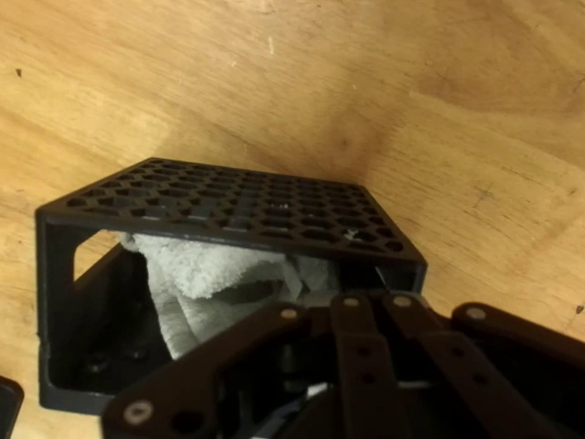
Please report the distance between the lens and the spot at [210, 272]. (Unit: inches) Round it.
7 in
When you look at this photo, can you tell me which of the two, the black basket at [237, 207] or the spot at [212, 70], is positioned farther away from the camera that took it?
the spot at [212, 70]
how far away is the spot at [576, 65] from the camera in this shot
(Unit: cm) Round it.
26 cm
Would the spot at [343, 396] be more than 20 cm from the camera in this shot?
no
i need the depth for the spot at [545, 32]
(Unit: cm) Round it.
26 cm
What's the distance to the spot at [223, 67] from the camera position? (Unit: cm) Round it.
26 cm
